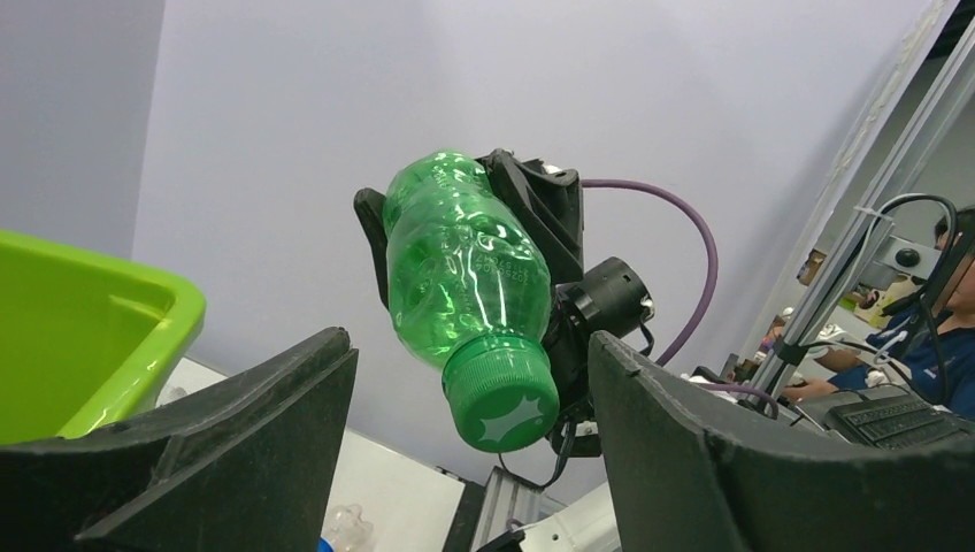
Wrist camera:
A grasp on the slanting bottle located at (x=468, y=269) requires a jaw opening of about 57 mm.
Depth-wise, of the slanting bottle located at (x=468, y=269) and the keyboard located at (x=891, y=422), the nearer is the slanting bottle.
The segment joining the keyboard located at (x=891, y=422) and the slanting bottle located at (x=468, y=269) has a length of 630 mm.
